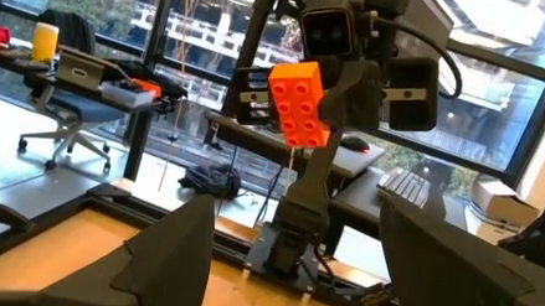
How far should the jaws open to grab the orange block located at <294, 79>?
The orange block located at <294, 79> has a width of 3.0cm.
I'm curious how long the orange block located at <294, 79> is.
The maximum extent of the orange block located at <294, 79> is roughly 6.3cm.
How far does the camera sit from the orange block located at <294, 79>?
The camera sees the orange block located at <294, 79> at a depth of 28.0cm.
